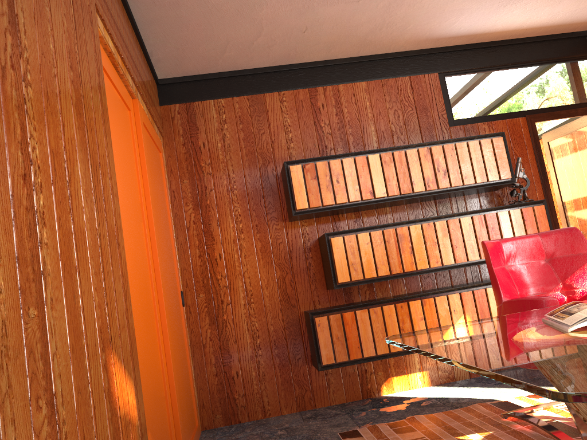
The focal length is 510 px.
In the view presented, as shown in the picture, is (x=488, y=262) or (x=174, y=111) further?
(x=174, y=111)

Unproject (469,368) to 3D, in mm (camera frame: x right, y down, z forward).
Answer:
(414, 350, 1195)

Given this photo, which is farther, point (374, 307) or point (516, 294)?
point (374, 307)

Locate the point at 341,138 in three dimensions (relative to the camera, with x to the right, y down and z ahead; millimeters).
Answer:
(370, -628, 3933)

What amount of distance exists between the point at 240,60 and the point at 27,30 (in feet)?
8.71

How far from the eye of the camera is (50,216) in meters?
1.18

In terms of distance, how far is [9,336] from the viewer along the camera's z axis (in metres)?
0.89

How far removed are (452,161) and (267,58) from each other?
1.56m

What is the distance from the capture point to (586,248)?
2702mm

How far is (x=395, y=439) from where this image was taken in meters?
2.69

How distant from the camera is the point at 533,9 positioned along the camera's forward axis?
3.72 m

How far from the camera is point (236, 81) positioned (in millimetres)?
3915

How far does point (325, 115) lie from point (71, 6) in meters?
2.48

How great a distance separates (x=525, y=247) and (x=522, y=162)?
1462 millimetres

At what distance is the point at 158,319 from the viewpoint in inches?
105

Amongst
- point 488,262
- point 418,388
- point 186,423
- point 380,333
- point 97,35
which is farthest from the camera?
point 418,388

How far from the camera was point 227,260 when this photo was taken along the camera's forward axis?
3715 millimetres

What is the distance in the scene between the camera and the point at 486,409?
9.62 feet

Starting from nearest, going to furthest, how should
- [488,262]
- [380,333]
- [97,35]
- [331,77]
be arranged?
[97,35], [488,262], [380,333], [331,77]

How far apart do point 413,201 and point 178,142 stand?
1.81m

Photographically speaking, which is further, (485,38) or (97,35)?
(485,38)

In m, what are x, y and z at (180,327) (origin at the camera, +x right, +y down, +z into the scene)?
(-0.74, 0.70, 3.32)

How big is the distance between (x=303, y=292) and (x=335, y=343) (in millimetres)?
495
